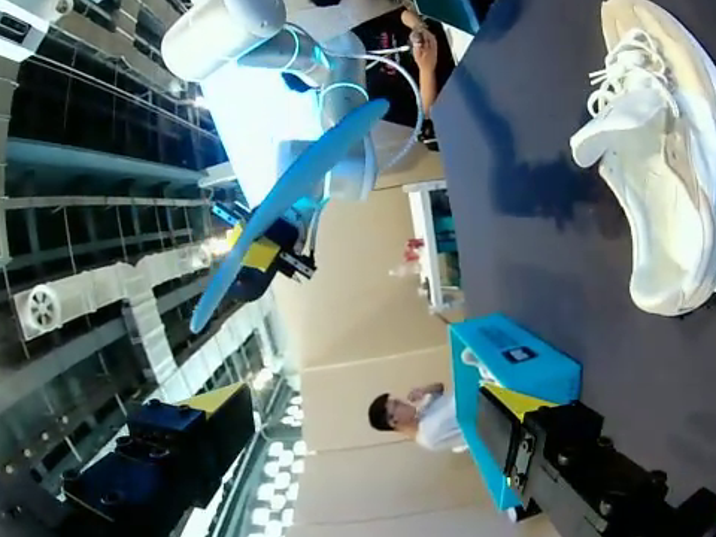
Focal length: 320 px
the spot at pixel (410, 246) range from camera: 197 cm
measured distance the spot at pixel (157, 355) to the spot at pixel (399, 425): 432 cm
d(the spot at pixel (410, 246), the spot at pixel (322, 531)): 195 cm
